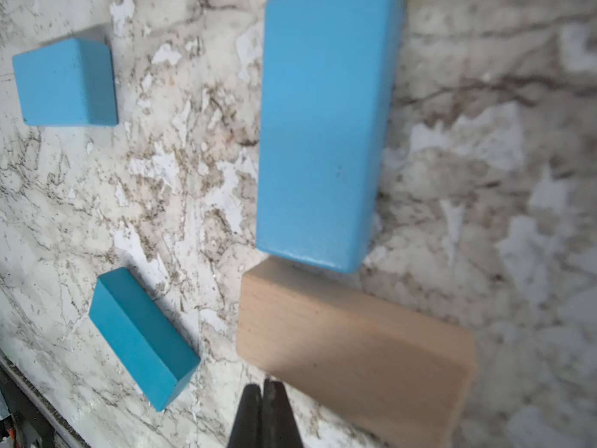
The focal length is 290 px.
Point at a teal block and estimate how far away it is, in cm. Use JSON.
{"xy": [145, 338], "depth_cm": 12.6}
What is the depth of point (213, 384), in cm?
13.1
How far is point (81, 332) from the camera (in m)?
0.20
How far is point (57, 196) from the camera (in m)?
0.17
